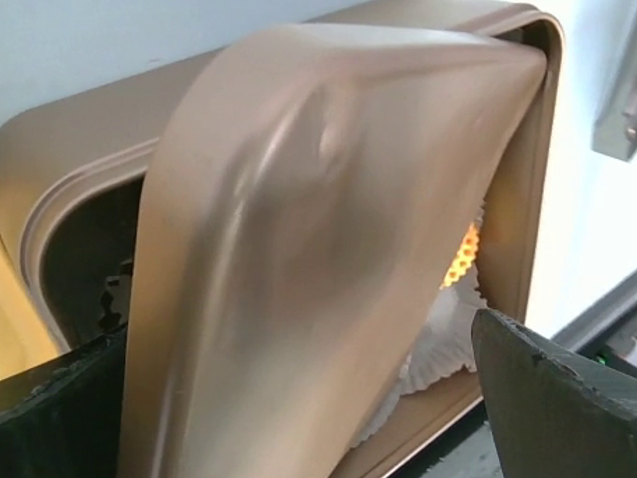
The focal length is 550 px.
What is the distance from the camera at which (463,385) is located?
11.32 inches

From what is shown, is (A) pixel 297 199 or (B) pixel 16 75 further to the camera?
(B) pixel 16 75

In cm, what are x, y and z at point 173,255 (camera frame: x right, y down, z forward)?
(-2.3, 0.3, 8.6)

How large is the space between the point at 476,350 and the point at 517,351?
3.2 centimetres

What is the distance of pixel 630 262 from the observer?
49.6cm

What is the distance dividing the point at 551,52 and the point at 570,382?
0.461 ft

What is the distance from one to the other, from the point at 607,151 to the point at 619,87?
41mm

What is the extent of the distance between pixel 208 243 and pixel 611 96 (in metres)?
0.334

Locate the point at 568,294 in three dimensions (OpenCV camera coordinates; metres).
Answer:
(0.203, 0.045, 0.439)

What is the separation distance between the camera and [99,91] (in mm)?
157

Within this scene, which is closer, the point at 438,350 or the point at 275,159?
the point at 275,159

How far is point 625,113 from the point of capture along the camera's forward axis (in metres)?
0.334

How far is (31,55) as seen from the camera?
0.480 feet

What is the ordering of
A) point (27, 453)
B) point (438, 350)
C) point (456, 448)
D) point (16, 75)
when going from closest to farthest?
point (27, 453) < point (16, 75) < point (438, 350) < point (456, 448)

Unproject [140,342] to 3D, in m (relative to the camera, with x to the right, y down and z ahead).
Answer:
(-0.031, 0.018, 0.093)

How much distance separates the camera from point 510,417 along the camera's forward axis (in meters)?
0.118

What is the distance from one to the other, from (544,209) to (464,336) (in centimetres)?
11.7

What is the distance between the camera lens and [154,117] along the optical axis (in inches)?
5.32

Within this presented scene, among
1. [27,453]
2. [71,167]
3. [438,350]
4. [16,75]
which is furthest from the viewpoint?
[438,350]

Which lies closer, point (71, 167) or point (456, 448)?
point (71, 167)

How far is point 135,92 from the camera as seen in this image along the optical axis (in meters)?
0.152

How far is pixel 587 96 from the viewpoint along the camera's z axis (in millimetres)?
327

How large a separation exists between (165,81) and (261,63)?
7.4 cm
